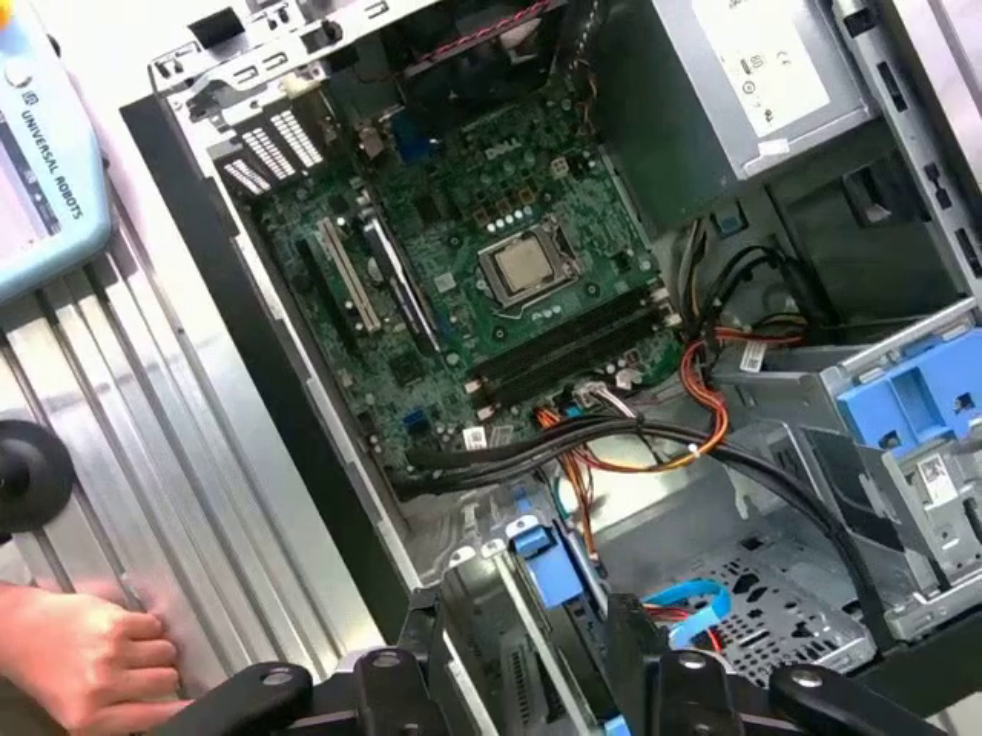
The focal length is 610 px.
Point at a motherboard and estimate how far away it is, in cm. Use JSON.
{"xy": [468, 272], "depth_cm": 44.6}
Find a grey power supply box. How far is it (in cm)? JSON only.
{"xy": [721, 91], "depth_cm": 30.7}
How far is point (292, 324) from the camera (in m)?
0.30
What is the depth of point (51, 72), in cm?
40.7
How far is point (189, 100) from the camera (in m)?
0.29
